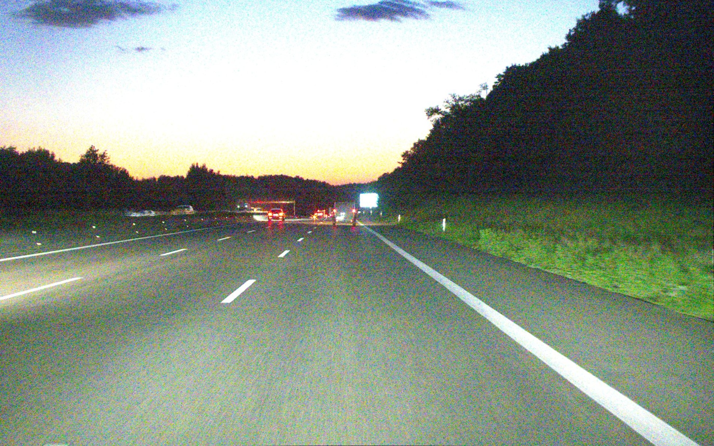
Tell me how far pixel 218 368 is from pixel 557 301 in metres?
10.2

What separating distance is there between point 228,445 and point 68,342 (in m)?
6.06

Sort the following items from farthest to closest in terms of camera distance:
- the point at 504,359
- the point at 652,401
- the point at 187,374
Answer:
the point at 504,359 > the point at 187,374 > the point at 652,401

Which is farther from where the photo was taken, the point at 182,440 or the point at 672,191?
the point at 672,191

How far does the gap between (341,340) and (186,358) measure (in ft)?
7.92

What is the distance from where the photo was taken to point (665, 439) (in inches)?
337

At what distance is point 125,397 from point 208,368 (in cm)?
176

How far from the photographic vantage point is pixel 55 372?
1141 centimetres

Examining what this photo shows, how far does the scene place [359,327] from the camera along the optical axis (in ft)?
52.5

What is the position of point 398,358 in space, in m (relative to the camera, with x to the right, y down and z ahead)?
(0.44, 1.40, 12.79)

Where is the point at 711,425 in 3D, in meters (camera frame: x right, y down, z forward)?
(2.56, 1.47, 9.15)

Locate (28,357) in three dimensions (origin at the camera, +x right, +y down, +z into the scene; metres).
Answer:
(-3.19, 1.35, 12.44)

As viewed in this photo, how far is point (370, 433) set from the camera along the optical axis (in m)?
8.51

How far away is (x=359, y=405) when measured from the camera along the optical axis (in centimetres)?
973

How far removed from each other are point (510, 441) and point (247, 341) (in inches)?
248

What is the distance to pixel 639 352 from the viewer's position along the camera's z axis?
45.0ft

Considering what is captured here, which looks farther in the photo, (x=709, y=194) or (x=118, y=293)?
(x=709, y=194)

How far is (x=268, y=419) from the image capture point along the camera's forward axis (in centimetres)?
905

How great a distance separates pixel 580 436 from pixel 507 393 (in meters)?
1.92

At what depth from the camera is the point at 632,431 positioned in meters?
8.81

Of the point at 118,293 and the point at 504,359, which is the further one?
the point at 118,293

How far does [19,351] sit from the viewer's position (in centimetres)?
1290

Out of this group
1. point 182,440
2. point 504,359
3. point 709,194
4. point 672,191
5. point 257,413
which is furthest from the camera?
point 672,191
